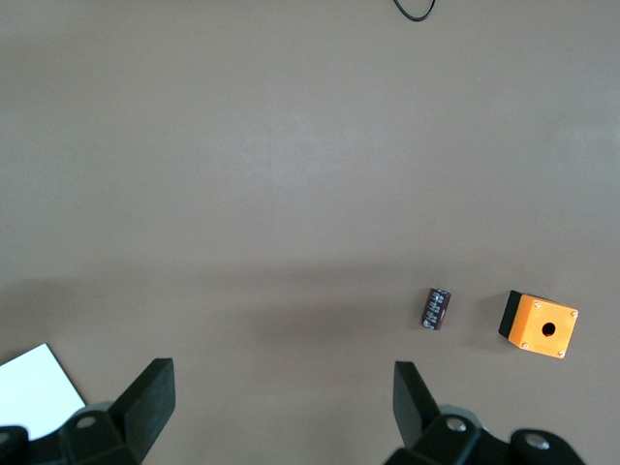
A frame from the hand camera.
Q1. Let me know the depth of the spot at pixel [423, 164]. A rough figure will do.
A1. 59 centimetres.

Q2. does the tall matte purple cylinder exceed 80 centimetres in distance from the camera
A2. I can't see the tall matte purple cylinder here.

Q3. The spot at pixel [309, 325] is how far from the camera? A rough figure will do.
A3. 62 centimetres.

